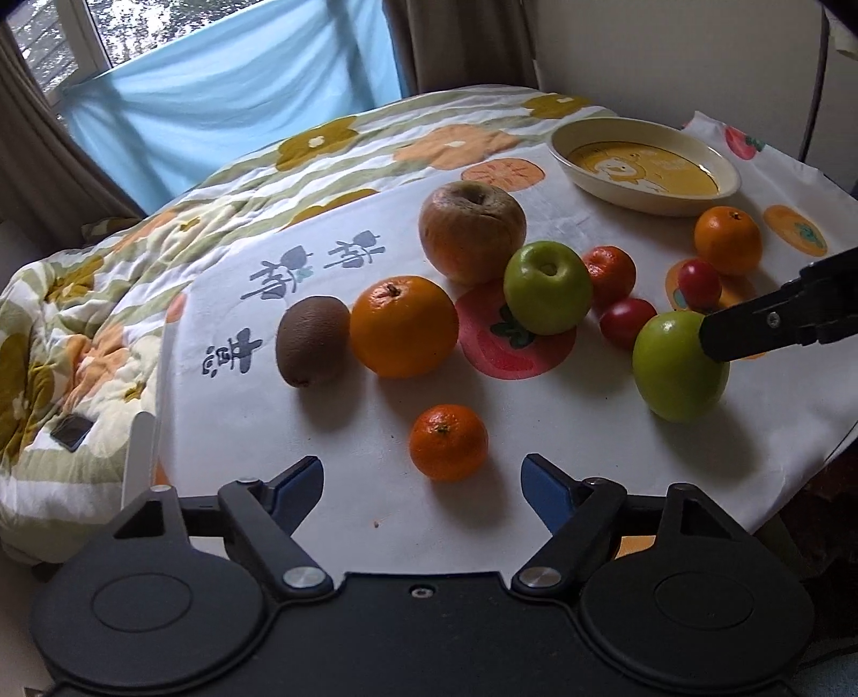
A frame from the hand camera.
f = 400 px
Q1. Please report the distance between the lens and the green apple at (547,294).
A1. 20.0cm.

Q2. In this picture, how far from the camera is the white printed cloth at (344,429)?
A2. 22.1cm.

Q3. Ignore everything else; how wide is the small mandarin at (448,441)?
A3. 3.7cm.

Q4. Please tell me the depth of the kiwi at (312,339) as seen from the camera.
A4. 22.3cm.

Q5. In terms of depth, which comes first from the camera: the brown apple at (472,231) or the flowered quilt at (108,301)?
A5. The brown apple.

